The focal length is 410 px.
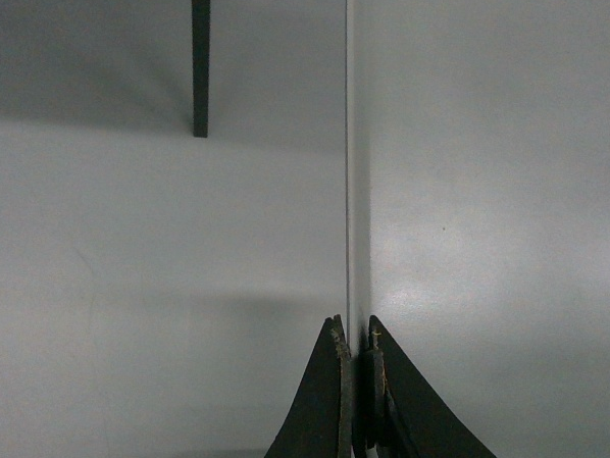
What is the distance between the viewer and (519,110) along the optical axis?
190mm

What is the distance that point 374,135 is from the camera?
0.138 m

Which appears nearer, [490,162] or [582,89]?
[490,162]

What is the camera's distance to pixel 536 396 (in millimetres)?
134

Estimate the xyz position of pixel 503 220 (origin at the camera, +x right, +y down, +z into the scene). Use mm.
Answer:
(92, -4, 189)

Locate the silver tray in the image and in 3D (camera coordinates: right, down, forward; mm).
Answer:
(486, 191), at (74, -16, 167)

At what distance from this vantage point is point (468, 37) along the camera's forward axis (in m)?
0.198

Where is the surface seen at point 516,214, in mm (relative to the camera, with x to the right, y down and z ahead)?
(93, -6, 179)

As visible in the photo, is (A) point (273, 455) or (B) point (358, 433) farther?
(B) point (358, 433)

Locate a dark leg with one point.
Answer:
[200,58]

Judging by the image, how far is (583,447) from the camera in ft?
0.455

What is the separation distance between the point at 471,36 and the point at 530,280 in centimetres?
12.3

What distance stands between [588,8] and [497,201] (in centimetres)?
24.2

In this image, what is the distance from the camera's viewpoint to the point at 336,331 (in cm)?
8.8

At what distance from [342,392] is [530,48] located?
28.0 centimetres

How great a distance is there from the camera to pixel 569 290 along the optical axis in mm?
176

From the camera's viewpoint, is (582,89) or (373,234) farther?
(373,234)

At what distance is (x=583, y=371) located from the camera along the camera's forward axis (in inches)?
5.57
